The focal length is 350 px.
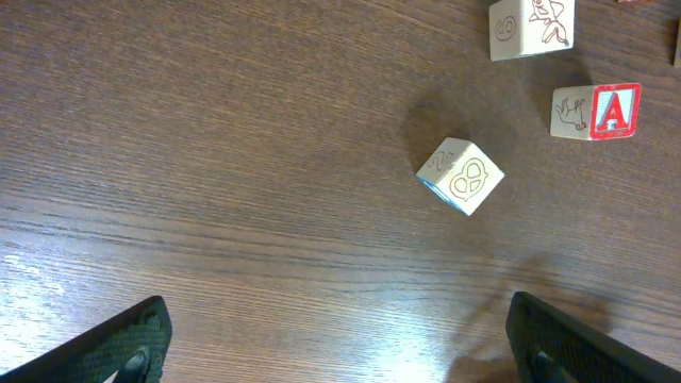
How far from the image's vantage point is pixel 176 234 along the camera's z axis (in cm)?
20.3

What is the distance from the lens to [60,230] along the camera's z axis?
0.631 ft

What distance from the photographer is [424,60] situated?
0.660ft

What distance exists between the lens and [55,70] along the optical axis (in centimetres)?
17.4

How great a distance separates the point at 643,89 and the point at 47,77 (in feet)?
1.16

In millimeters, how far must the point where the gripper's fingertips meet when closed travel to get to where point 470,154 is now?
126

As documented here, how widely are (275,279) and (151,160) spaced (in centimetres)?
10.1

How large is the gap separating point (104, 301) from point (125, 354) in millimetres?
164

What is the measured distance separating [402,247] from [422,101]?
0.09 m

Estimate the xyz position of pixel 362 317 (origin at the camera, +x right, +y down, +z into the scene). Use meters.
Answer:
(0.014, 0.085, 0.235)

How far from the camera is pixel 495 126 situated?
0.713 feet

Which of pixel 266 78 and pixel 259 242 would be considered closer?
pixel 266 78

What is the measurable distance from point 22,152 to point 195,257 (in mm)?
104

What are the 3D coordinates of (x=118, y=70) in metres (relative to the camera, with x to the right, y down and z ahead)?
(-0.116, -0.063, 0.179)

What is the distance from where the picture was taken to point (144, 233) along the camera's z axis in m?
0.20

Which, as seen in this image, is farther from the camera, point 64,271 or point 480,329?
point 480,329

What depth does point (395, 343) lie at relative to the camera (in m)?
0.24

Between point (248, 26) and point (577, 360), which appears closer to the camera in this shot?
point (577, 360)

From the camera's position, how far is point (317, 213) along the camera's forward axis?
8.38 inches

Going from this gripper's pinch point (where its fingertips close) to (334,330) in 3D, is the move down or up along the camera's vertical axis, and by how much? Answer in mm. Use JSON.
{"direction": "down", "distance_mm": 60}

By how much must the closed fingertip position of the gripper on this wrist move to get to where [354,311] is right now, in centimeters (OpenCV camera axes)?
(1.0, 4.7, 13.7)

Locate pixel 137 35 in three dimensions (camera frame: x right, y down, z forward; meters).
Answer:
(-0.105, -0.081, 0.176)

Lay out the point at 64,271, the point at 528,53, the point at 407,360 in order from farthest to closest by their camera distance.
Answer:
1. the point at 407,360
2. the point at 64,271
3. the point at 528,53

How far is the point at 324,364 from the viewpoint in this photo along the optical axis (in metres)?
0.24

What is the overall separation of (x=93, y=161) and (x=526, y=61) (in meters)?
0.26

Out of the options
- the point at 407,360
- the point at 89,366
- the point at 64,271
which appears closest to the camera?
the point at 89,366

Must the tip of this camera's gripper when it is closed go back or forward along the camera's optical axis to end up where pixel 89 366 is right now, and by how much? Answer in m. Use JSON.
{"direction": "back", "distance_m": 0.030}
